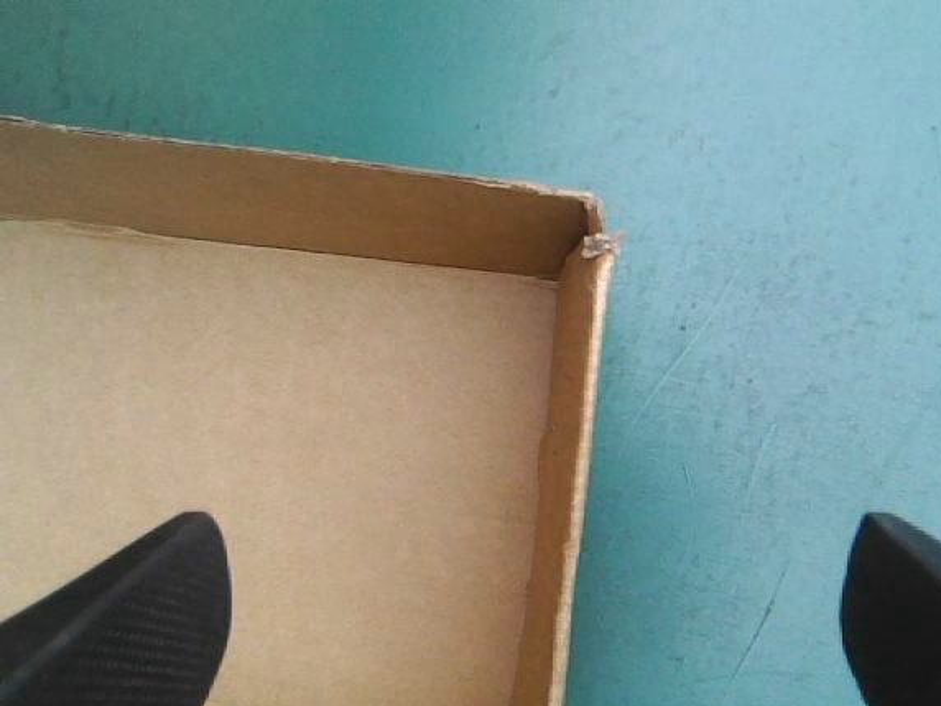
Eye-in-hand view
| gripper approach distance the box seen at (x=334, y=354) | 19.1 cm. |
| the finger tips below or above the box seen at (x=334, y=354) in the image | Below. |
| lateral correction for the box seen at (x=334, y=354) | Left. |
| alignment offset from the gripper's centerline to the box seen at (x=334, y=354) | Left 7.6 cm, then down 3.7 cm. |
